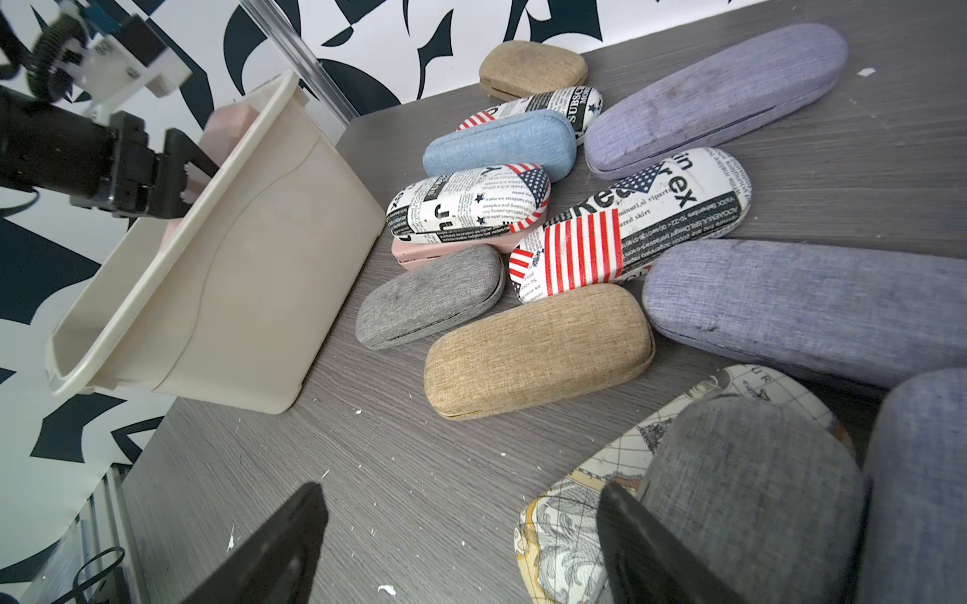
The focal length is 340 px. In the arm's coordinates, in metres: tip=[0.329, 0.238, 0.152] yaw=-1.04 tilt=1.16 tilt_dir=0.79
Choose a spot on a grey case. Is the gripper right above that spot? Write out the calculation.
Grey case: at (448, 292)
Spot straight below the gripper: (571, 527)
Gap right in the picture ≈ -0.069 m
Gap up in the picture ≈ 0.151 m
Picture right, in the arm's axes = (cos(yaw), sin(yaw)) = (cos(-1.04), sin(-1.04)) = (0.506, -0.862)
Picture up, in the arm's axes = (-sin(yaw), cos(yaw)) = (0.862, 0.506)
Move = gap right × picture right + gap up × picture up = -0.069 × (0.506, -0.862) + 0.151 × (0.862, 0.506) = (0.095, 0.136) m
Goal = tip + move = (0.329, 0.238) + (0.095, 0.136) = (0.424, 0.374) m
Distance to move = √(0.095² + 0.136²) = 0.166 m
Lined up (within 0.02 m)? 0.166 ≥ 0.02, so no
